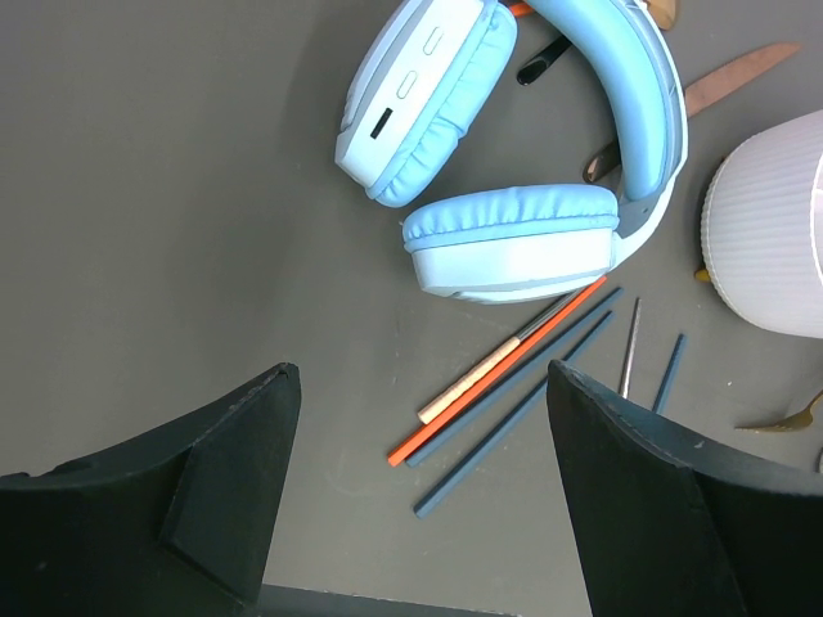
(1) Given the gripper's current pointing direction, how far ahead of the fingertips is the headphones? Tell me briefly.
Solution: 0.090 metres forward.
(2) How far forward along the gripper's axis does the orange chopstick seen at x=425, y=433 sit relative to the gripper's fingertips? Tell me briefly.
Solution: 0.059 metres forward.
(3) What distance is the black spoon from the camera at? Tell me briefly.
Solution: I'd say 0.322 metres.
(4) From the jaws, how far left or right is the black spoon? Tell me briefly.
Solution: Approximately 0.072 metres to the right.
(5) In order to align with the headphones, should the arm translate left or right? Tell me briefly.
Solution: Right, judging by the image.
